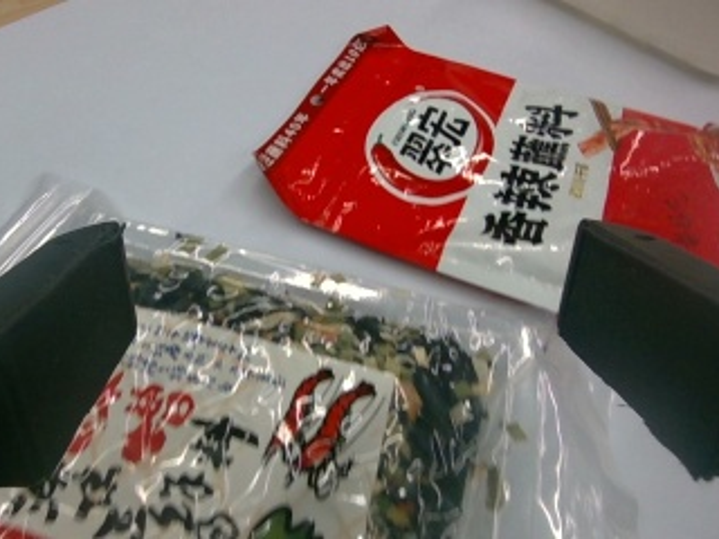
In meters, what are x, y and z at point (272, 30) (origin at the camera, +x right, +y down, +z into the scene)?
(-0.057, -0.156, 0.313)

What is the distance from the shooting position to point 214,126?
0.850 feet

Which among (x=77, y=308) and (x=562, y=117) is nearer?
(x=77, y=308)

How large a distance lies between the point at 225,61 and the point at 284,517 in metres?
0.257

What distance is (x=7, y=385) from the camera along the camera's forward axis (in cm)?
5.7

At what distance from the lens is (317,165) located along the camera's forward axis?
24.1 cm

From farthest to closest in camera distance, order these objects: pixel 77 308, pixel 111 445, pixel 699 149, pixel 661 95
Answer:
pixel 661 95 → pixel 699 149 → pixel 111 445 → pixel 77 308

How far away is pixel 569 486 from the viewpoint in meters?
0.170

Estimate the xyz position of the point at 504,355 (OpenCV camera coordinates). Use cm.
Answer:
(5.5, 3.3, 19.1)

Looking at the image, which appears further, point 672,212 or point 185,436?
point 672,212

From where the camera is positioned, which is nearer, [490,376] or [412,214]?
[490,376]

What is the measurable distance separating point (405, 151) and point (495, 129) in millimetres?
52

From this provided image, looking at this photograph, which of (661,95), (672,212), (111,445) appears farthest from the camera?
(661,95)

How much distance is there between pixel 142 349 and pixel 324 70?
200 mm

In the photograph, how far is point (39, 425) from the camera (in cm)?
6.2

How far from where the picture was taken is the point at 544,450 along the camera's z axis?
17.4 cm

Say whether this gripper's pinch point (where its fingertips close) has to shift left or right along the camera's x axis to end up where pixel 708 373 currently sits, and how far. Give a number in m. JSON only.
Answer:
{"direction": "right", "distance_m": 0.052}

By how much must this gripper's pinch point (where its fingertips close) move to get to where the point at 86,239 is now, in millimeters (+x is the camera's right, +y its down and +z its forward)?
(-42, -1, -27)

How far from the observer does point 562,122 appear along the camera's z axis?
0.270 m

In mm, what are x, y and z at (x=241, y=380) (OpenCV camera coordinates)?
(-42, 39, 170)

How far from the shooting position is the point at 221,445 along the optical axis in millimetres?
156

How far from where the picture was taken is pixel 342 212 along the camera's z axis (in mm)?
227

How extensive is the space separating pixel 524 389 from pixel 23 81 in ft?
1.027

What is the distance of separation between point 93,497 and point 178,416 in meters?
0.034

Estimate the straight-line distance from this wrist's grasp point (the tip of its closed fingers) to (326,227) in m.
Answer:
0.115

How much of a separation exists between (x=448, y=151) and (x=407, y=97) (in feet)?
0.151

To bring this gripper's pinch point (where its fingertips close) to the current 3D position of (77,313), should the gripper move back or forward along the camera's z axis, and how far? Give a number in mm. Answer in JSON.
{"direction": "back", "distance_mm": 37}
